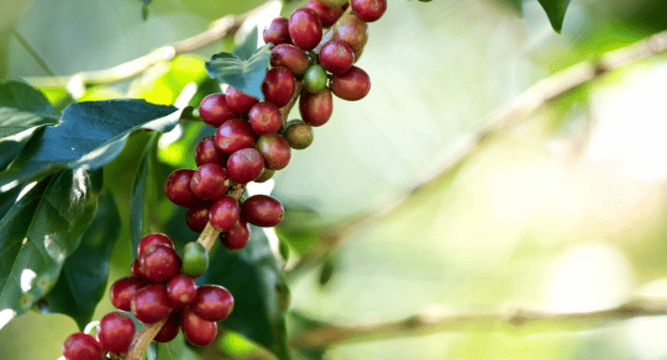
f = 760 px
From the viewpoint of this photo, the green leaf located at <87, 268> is 0.33 m away.
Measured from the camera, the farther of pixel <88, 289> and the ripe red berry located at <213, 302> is pixel <88, 289>.
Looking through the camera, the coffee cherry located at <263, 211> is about 0.26 m away.
